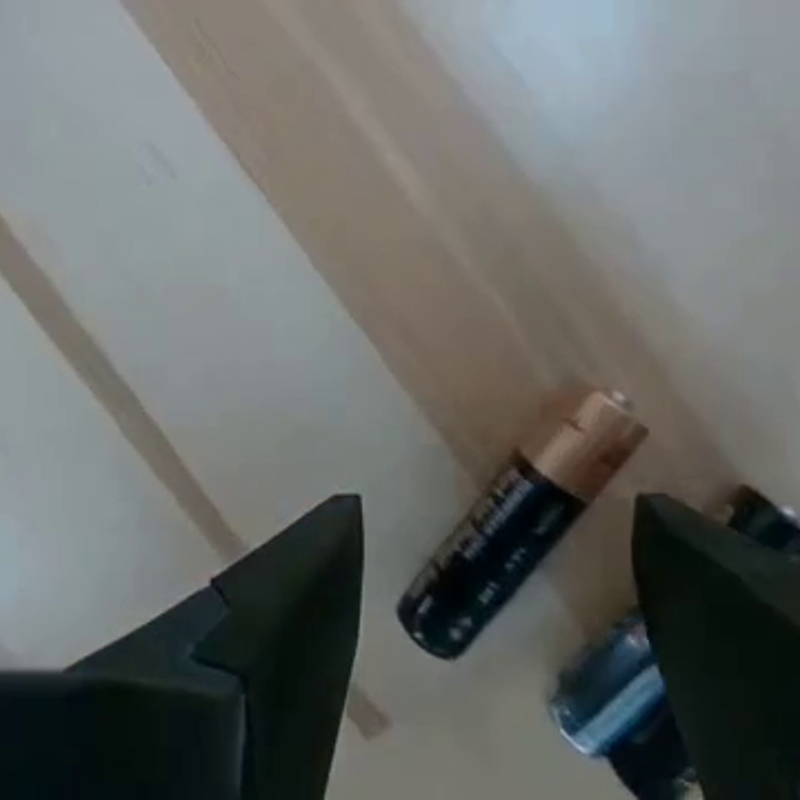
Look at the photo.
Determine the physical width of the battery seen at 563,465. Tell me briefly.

The battery seen at 563,465 is approximately 13 mm in width.

